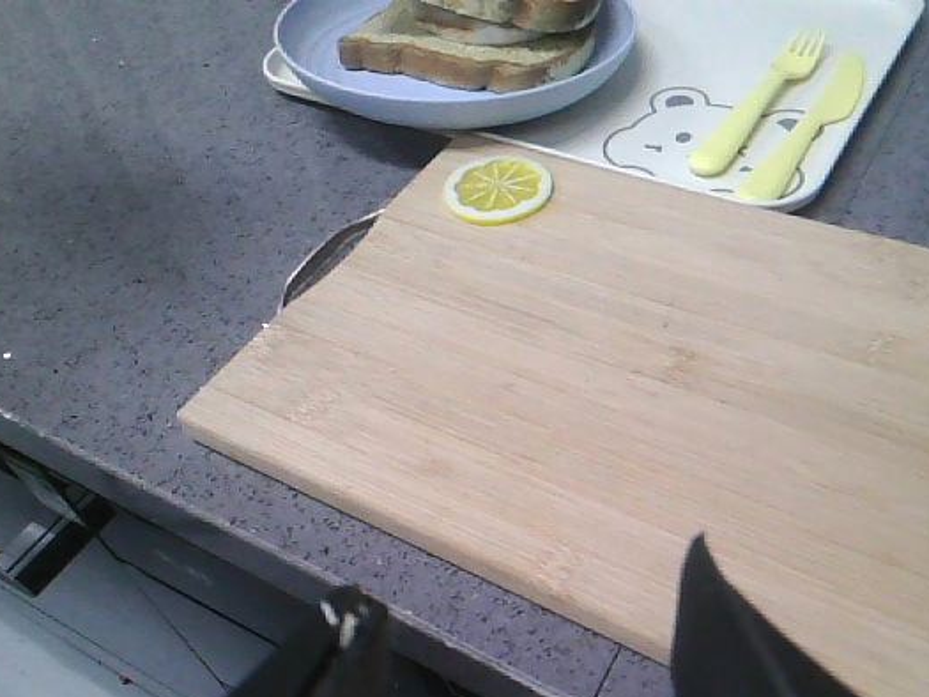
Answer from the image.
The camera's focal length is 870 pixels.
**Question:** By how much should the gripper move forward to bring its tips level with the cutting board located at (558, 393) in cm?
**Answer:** 25.3 centimeters.

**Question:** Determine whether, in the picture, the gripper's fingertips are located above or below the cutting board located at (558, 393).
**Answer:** Below.

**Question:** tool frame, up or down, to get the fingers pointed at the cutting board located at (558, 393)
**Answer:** Down.

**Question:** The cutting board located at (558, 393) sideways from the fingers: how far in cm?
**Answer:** 1.7 centimeters to the right.

